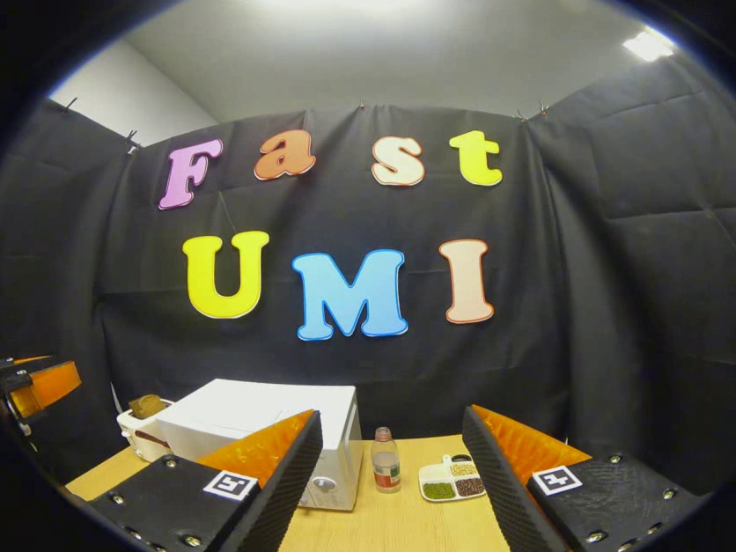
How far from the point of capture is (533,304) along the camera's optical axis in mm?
833

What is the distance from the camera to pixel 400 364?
0.84 metres

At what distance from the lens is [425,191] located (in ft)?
2.96

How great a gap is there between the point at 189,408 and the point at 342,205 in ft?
2.57

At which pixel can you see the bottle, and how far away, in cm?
(385, 466), 45.1 cm

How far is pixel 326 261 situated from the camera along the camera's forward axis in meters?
0.88

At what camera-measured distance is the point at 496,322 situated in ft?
2.76

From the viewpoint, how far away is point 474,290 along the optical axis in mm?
854

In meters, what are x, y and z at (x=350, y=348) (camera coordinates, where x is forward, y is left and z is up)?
(0.851, 0.055, -0.253)

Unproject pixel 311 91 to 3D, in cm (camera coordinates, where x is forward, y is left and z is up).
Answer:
(172.0, 46.9, 163.0)

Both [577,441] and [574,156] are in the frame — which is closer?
[577,441]

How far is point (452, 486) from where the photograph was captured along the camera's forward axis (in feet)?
1.46

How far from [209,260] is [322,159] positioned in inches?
21.66

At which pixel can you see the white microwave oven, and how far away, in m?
[294, 401], 0.549 m

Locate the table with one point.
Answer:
(396, 527)

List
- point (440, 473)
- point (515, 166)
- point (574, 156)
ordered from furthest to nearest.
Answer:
point (515, 166) > point (574, 156) > point (440, 473)

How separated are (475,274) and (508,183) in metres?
0.42

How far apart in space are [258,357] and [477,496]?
78.3 centimetres

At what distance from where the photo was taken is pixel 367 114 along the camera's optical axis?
958mm

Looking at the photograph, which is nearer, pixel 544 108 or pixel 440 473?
pixel 440 473
